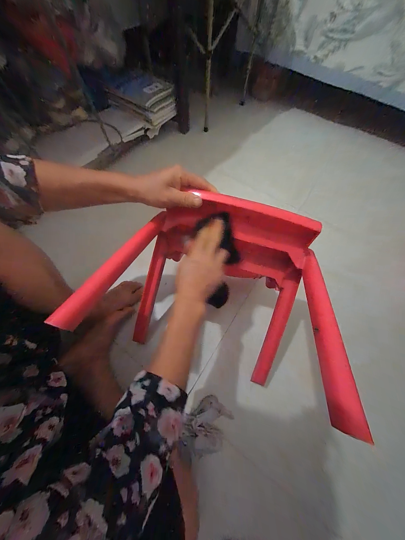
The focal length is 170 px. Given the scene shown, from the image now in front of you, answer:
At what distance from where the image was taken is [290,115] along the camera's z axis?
0.995m

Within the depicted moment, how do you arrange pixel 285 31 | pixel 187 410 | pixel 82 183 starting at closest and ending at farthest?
1. pixel 82 183
2. pixel 187 410
3. pixel 285 31

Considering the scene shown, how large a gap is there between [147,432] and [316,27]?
4.833 ft

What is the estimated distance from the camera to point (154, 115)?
79.7 cm

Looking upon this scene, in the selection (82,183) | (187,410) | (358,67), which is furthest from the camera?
(358,67)

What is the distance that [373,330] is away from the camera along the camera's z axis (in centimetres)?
51.1

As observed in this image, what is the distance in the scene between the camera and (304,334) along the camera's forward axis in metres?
0.518

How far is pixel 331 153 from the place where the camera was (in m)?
0.997

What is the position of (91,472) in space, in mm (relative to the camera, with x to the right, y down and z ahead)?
(-105, 192, 163)

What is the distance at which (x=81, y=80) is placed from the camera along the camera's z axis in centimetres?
73.8

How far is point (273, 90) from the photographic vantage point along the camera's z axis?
39.96 inches

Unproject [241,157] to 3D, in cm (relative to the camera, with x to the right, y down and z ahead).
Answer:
(25.0, -71.8, 109.3)

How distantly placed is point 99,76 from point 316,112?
3.635ft

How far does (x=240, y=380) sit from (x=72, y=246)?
73.3 cm

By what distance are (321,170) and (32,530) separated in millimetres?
1488

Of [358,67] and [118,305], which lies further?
[358,67]

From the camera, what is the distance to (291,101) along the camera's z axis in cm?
100.3

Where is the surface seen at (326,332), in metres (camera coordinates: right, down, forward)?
(0.146, 0.074, 0.202)

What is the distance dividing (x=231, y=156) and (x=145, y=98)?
558 mm

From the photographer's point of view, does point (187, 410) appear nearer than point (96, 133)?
Yes

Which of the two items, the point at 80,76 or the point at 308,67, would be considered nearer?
the point at 80,76

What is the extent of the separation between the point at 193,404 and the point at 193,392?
0.024m

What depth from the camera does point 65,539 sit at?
0.418 feet
